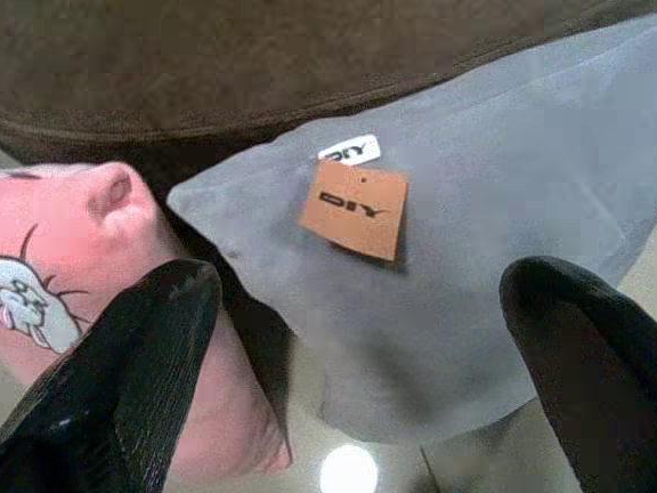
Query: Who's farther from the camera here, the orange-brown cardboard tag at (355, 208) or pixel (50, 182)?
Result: Pixel (50, 182).
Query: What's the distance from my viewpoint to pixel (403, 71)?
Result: Approximately 25.8 centimeters.
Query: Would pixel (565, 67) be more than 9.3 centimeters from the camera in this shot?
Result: Yes.
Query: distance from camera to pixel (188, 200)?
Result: Approximately 23.7 centimeters.
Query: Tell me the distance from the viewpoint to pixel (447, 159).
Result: Approximately 21.8 centimeters.
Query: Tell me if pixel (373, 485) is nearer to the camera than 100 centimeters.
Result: Yes.
